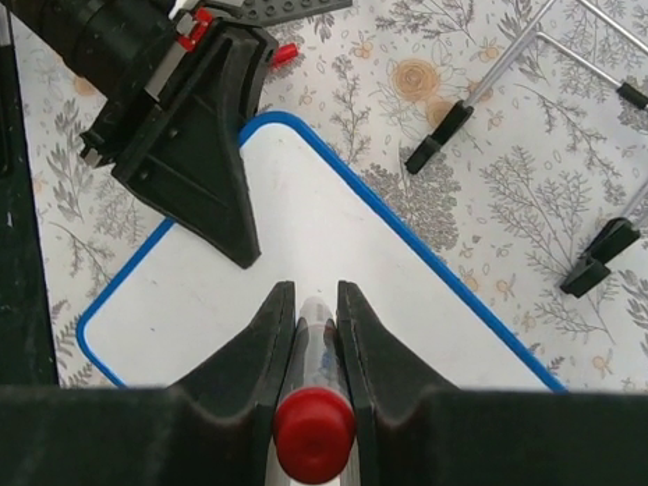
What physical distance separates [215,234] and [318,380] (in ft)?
0.716

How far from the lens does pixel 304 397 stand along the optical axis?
0.074 m

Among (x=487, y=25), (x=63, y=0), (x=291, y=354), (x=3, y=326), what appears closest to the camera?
(x=291, y=354)

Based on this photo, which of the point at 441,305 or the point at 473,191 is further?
the point at 473,191

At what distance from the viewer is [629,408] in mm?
34

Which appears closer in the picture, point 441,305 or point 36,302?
point 441,305

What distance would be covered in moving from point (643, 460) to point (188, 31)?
0.803ft

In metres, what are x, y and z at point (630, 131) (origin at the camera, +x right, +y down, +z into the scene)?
(0.252, -0.092, 0.444)

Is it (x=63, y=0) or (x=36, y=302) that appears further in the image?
(x=36, y=302)

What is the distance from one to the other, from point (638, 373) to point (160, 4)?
15.94 inches

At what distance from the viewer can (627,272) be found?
0.421 metres

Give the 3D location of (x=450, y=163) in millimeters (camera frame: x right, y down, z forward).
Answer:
(103, -65, 444)

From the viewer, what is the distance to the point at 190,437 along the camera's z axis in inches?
1.73

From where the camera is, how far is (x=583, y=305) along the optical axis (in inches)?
16.41

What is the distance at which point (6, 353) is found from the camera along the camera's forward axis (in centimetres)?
42.8

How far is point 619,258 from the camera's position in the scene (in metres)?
0.423

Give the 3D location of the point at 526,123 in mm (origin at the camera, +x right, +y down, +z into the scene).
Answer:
(167, -99, 449)

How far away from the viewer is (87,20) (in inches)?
10.14

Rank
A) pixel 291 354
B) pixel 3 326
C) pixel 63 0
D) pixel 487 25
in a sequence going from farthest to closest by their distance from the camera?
pixel 487 25, pixel 3 326, pixel 63 0, pixel 291 354

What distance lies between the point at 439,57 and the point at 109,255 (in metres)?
0.321

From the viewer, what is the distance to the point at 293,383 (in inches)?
3.28

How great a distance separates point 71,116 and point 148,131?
247 millimetres

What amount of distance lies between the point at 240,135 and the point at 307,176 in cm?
4.0
